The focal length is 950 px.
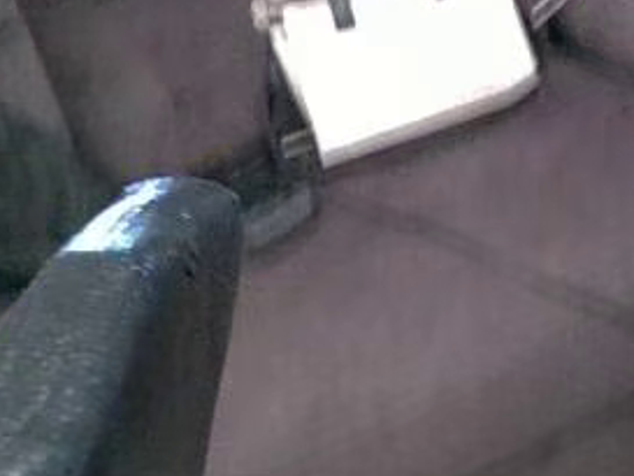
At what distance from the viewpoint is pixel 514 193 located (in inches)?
35.89

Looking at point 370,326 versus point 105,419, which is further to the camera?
point 370,326

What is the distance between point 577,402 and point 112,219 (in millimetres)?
866

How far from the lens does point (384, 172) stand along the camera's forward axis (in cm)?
101.8

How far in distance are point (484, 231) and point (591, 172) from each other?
12.2 cm

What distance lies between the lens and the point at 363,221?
0.956 meters

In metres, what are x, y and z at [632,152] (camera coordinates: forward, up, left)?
(0.896, 0.084, -0.310)

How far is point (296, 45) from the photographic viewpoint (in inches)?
43.71

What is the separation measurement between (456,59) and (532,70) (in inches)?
3.69

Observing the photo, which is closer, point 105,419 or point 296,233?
point 105,419

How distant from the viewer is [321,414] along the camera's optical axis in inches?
34.47

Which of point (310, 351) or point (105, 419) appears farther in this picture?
point (310, 351)

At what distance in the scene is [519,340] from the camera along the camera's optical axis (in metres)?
0.862

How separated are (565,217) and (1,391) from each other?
851 mm

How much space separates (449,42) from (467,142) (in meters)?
0.160

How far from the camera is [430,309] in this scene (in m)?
0.877

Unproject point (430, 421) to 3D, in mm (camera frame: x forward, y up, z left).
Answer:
(877, -169, -105)

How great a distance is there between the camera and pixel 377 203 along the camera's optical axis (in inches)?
38.14

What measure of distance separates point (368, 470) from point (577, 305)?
9.70 inches

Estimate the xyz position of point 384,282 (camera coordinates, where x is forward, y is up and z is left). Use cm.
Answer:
(90.2, -4.1, -6.4)

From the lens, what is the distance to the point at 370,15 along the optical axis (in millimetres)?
1110
